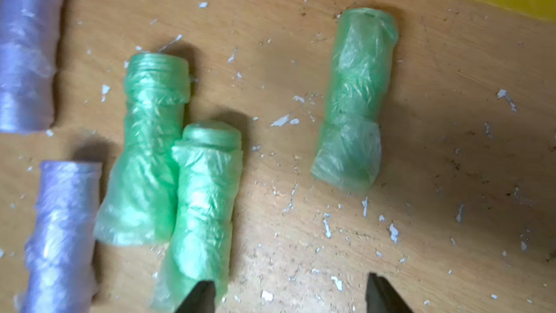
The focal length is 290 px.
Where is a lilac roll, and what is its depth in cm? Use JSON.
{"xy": [61, 242], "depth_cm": 18.7}
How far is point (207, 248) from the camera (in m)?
0.178
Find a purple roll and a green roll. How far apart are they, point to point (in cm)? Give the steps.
Purple roll: at (17, 111), depth ≈ 19.7 cm
Green roll: at (349, 150), depth ≈ 16.8 cm
Offset across the image ≈ 22.0 cm
Depth offset = 19.7 - 16.8 = 2.9 cm
Total distance = √(offset across the image² + depth offset²) = √(22.0² + 2.9²) = 22.2 cm
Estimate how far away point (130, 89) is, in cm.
18.7
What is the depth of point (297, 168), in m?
0.206
